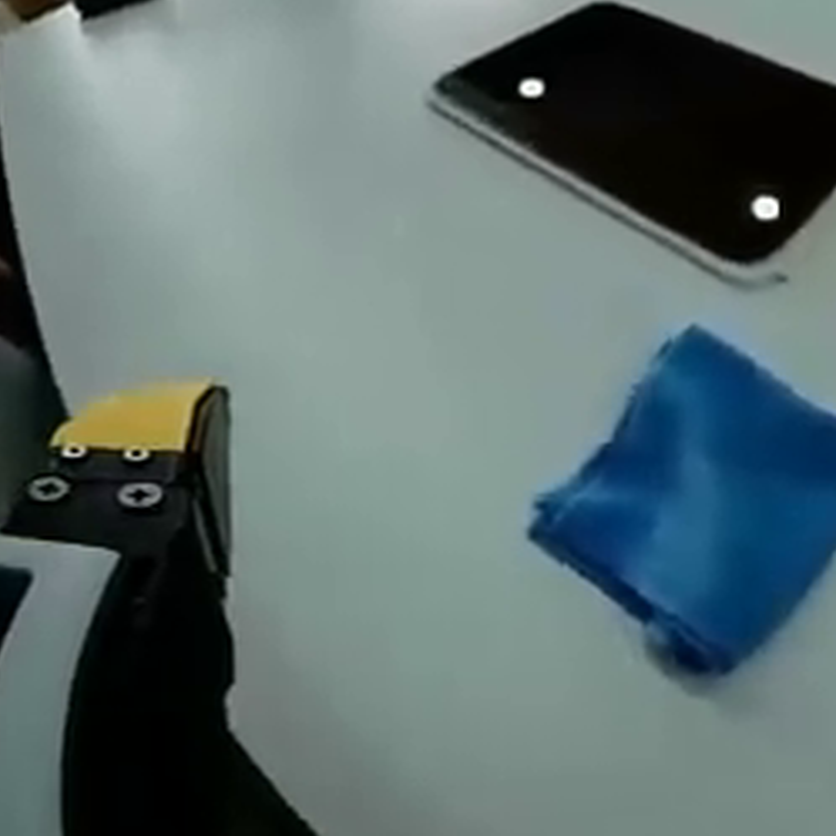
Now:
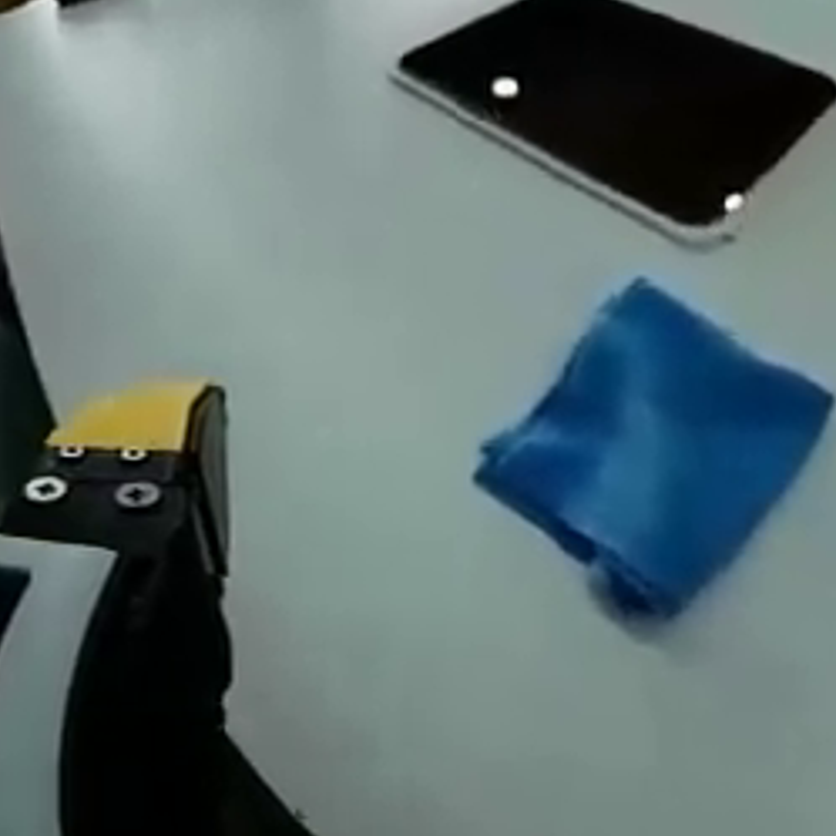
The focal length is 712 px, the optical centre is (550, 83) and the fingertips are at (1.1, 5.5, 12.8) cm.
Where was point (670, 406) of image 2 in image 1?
[727, 459]
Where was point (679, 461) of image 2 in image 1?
[736, 517]
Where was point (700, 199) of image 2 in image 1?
[748, 235]
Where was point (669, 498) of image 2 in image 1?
[726, 556]
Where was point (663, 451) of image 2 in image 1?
[719, 507]
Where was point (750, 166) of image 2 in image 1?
[801, 199]
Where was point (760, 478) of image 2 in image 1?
[817, 532]
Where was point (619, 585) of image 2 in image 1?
[678, 645]
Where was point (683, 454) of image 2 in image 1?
[739, 510]
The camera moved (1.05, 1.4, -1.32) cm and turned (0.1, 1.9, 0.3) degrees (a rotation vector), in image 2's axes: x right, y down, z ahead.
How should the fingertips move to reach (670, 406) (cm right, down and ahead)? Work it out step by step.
Same point in image 1: (727, 459)
Lens distortion: too large to triangulate
Depth ≈ 20.8 cm
Right of the camera ≈ 3.8 cm
Down from the camera ≈ 10.3 cm
From the fingertips = (right, down, depth) - fingertips = (3.8, 10.3, 20.8) - (1.1, 5.5, 12.8) = (2.7, 4.8, 8.0) cm
Between the fingers? no
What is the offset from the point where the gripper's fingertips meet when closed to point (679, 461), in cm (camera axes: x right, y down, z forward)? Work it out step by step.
Same point in image 1: (736, 517)
Lens distortion: too large to triangulate
Depth ≈ 19.1 cm
Right of the camera ≈ 3.9 cm
Down from the camera ≈ 11.4 cm
From the fingertips = (right, down, depth) - fingertips = (3.9, 11.4, 19.1) - (1.1, 5.5, 12.8) = (2.8, 5.9, 6.3) cm
Between the fingers? no
